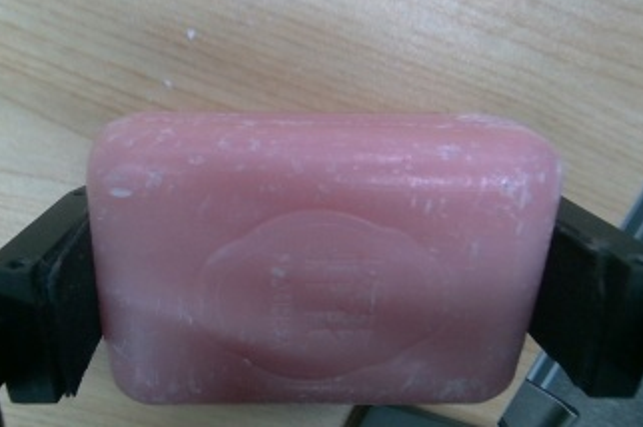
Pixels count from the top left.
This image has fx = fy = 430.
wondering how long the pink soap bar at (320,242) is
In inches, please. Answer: 2.8 in
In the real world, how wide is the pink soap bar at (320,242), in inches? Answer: 1.9 in
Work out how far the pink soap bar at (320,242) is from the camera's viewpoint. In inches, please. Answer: 2.6 in
